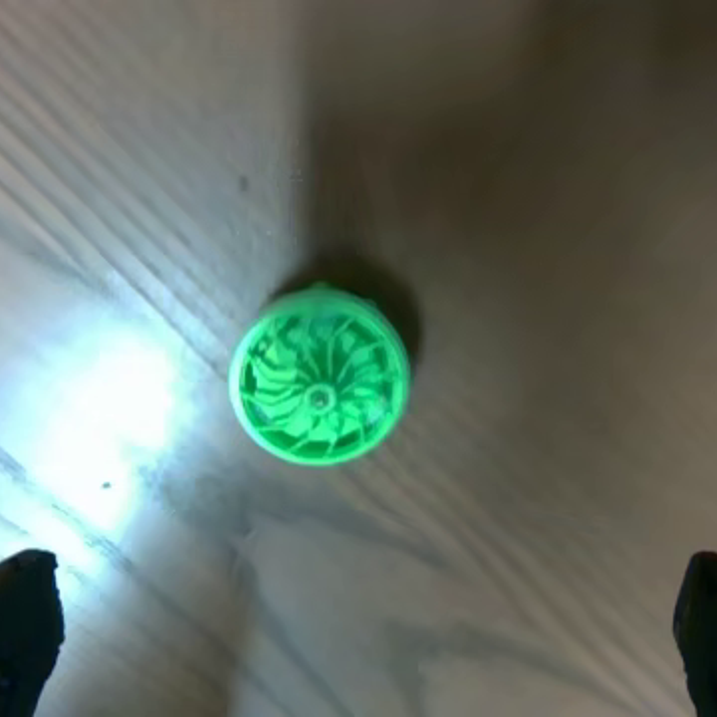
Q: Advance the TCP 4 cm along its approach direction: would it remain short of the green toy? (Y/N)
A: Y
Q: Find the left/right offset of the green toy relative to the tips of the gripper. Measure in centimeters. Just the number. Count right as positive.
A: -1.0
